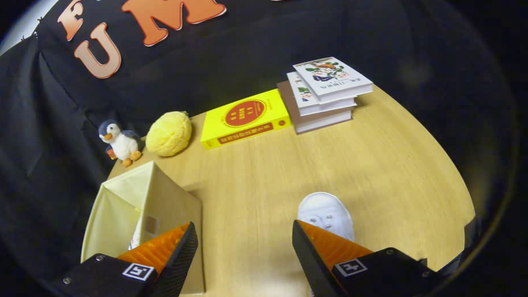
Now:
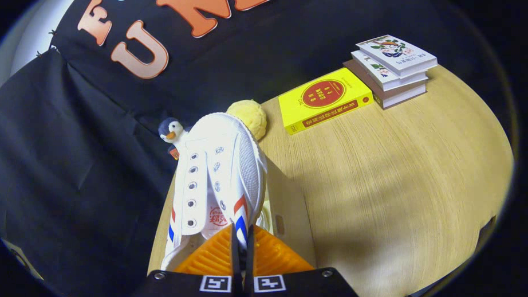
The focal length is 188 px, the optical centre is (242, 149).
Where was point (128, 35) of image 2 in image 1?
[92, 35]
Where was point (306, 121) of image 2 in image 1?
[221, 138]
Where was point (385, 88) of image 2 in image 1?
[302, 112]
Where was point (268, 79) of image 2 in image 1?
[206, 91]
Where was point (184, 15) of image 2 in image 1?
[141, 23]
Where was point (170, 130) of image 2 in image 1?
[108, 131]
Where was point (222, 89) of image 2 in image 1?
[163, 97]
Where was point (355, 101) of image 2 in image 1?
[270, 124]
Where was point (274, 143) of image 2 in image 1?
[192, 155]
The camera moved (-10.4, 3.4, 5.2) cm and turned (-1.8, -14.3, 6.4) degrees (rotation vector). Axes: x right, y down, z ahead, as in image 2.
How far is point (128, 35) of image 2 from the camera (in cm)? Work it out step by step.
Same point in image 1: (92, 35)
Lens distortion: too large to triangulate
Depth: about 58.8 cm
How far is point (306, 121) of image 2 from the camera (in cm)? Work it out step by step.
Same point in image 1: (221, 138)
Lens distortion: too large to triangulate
Depth: about 47.6 cm
